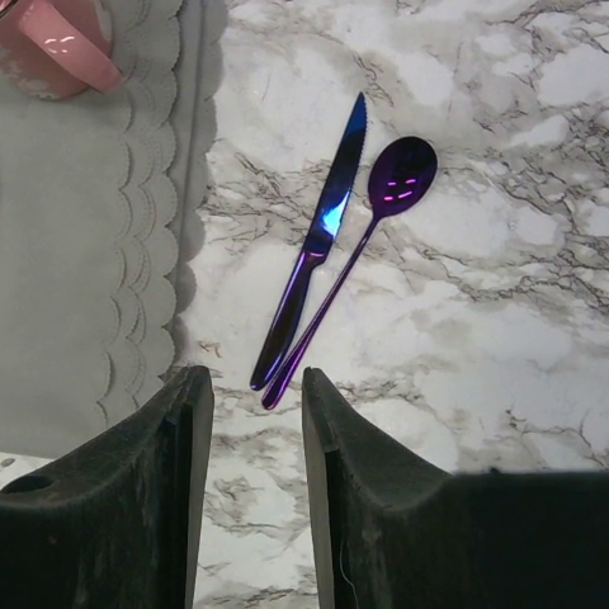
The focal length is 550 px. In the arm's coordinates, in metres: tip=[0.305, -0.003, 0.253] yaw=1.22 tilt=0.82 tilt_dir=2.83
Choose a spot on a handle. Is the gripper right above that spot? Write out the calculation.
Handle: at (292, 305)
Going straight down, the gripper lands at: (282, 317)
Error right in the image ≈ 0.007 m
Error up in the image ≈ 0.009 m
Image right, in the arm's axes = (cos(yaw), sin(yaw)) = (cos(1.22), sin(1.22)) = (0.344, 0.939)
Image up, in the arm's axes = (-sin(yaw), cos(yaw)) = (-0.939, 0.344)
Move = error right · image right + error up · image up = 0.007 · (0.344, 0.939) + 0.009 · (-0.939, 0.344) = (-0.006, 0.010) m
Target = tip + move = (0.305, -0.003) + (-0.006, 0.010) = (0.299, 0.007) m
Length of the move = √((-0.006)² + 0.010²) = 0.012 m
Lined up (within 0.02 m)? 0.012 < 0.02, so yes
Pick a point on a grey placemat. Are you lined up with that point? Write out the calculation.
Grey placemat: at (23, 355)
Going straight down, the gripper lands at: (282, 317)
Error right in the image ≈ -0.182 m
Error up in the image ≈ -0.026 m
Image right, in the arm's axes = (cos(yaw), sin(yaw)) = (cos(1.22), sin(1.22)) = (0.344, 0.939)
Image up, in the arm's axes = (-sin(yaw), cos(yaw)) = (-0.939, 0.344)
Move = error right · image right + error up · image up = -0.182 · (0.344, 0.939) + (-0.026) · (-0.939, 0.344) = (-0.038, -0.180) m
Target = tip + move = (0.305, -0.003) + (-0.038, -0.180) = (0.267, -0.183) m
Length of the move = √((-0.038)² + (-0.180)²) = 0.184 m
Lined up (within 0.02 m)? 0.184 ≥ 0.02, so no
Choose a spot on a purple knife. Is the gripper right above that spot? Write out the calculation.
Purple knife: at (333, 202)
Going straight down, the gripper lands at: (282, 317)
Error right in the image ≈ 0.036 m
Error up in the image ≈ 0.079 m
Image right, in the arm's axes = (cos(yaw), sin(yaw)) = (cos(1.22), sin(1.22)) = (0.344, 0.939)
Image up, in the arm's axes = (-sin(yaw), cos(yaw)) = (-0.939, 0.344)
Move = error right · image right + error up · image up = 0.036 · (0.344, 0.939) + 0.079 · (-0.939, 0.344) = (-0.062, 0.061) m
Target = tip + move = (0.305, -0.003) + (-0.062, 0.061) = (0.243, 0.058) m
Length of the move = √((-0.062)² + 0.061²) = 0.087 m
Lined up (within 0.02 m)? 0.087 ≥ 0.02, so no
